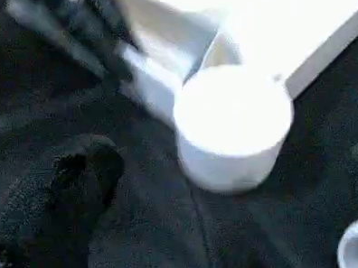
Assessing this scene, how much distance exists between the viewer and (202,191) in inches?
8.30

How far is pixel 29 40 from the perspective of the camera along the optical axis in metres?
0.304

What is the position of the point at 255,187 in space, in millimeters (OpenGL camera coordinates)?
(45, -32, -210)

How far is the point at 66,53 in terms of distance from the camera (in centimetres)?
29.2

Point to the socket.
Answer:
[232, 117]

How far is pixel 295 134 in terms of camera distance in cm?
23.6

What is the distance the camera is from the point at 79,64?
284 mm

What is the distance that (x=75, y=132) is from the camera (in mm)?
238

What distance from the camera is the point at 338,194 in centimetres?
20.6

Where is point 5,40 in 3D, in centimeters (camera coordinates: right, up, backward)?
(-14.5, 7.8, -30.5)

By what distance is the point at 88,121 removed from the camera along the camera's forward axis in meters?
0.245
